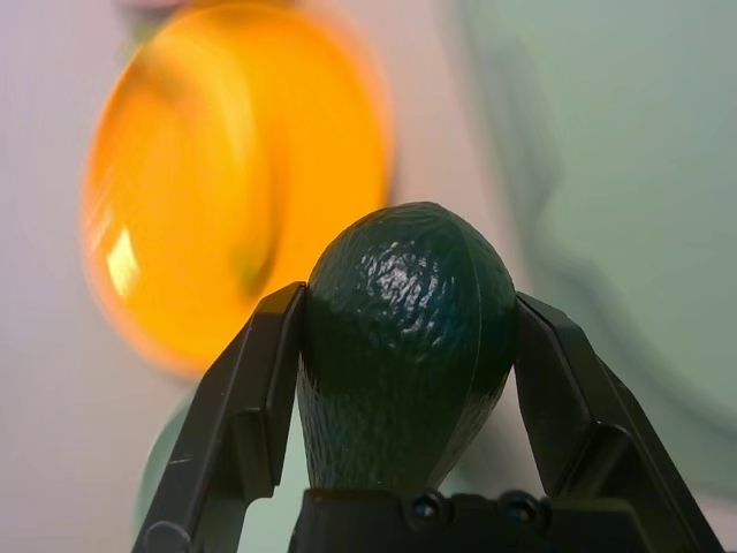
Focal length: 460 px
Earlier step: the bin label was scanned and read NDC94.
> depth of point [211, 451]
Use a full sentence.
From the look of it, point [211, 451] is 7.4 centimeters from the camera.
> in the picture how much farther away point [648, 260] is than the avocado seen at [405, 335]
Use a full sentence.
The range offset of point [648, 260] beyond the avocado seen at [405, 335] is 7.8 centimeters.
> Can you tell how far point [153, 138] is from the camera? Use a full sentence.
Looking through the camera, point [153, 138] is about 28.1 centimeters away.
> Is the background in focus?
No, the background is quite blurry.
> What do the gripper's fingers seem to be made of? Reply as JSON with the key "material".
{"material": "plastic"}
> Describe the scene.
A black two-fingered gripper holds a dark green, avocado-like object with a bumpy, shiny skin. Behind it, out of focus, are a bright orange oval dish and pale green items on a light surface.
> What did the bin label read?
The bin label read NDC94.
